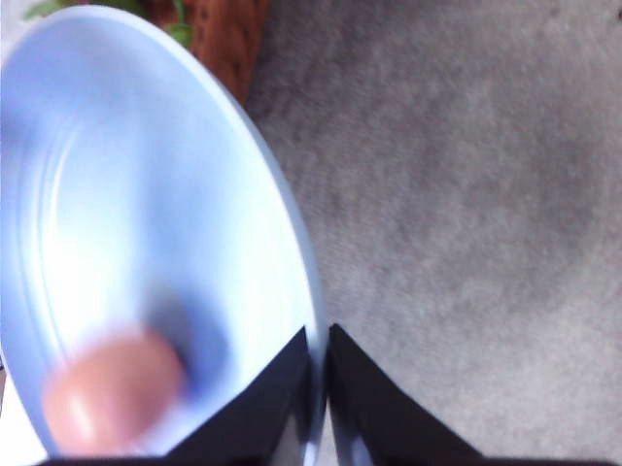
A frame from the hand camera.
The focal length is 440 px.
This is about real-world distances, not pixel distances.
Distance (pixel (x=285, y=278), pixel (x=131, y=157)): 0.08 m.
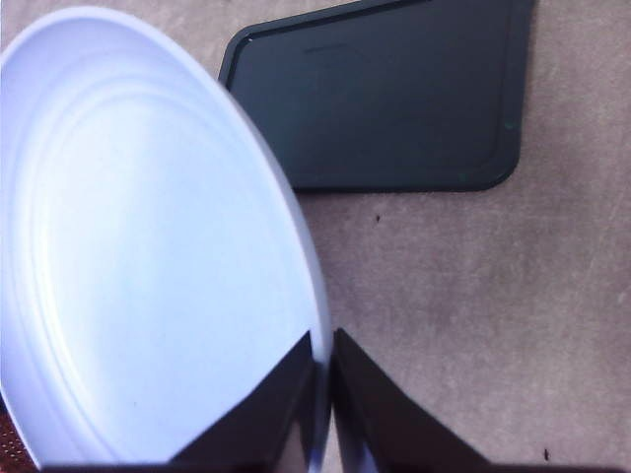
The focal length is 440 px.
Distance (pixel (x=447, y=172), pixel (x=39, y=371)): 0.25 m.
